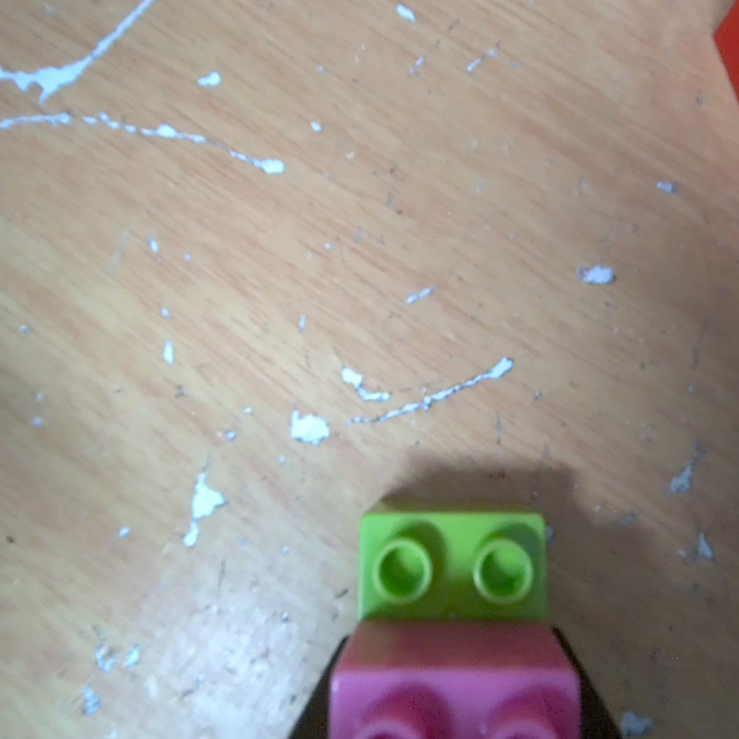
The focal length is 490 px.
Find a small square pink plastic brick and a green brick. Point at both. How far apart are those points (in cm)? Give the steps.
Small square pink plastic brick: pixel (452, 699), depth ≈ 6.5 cm
Green brick: pixel (443, 564), depth ≈ 8.3 cm
Offset across the image ≈ 1.1 cm
Depth offset = 8.3 - 6.5 = 1.8 cm
Distance = sqrt(offset across the image^2 + depth offset^2) = sqrt(1.1^2 + 1.8^2) = 2.1 cm
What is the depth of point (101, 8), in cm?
11.8
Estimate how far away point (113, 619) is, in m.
0.100
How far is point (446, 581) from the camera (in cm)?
8.2
